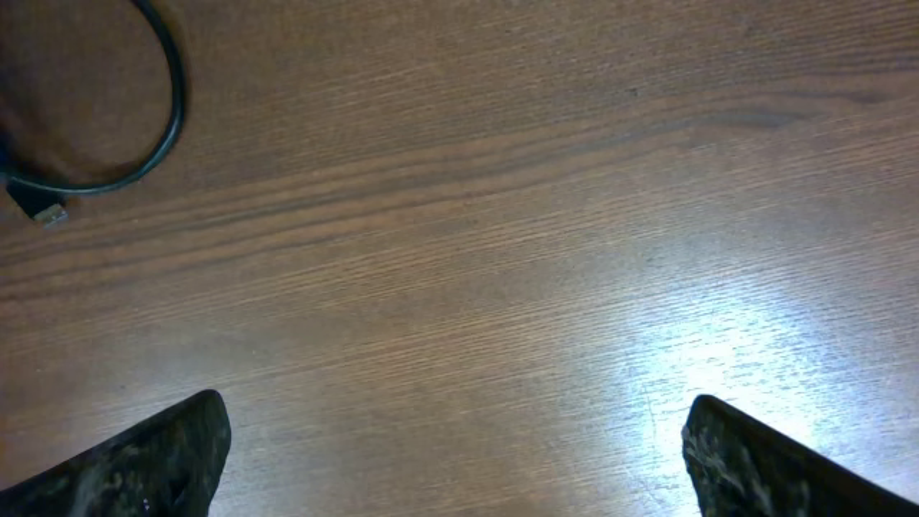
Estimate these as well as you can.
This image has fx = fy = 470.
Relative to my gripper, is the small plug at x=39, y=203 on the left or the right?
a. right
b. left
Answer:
b. left
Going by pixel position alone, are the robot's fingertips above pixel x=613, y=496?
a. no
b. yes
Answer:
b. yes
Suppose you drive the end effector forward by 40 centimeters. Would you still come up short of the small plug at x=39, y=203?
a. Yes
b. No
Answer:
b. No
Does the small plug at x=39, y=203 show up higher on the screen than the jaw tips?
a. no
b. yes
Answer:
b. yes
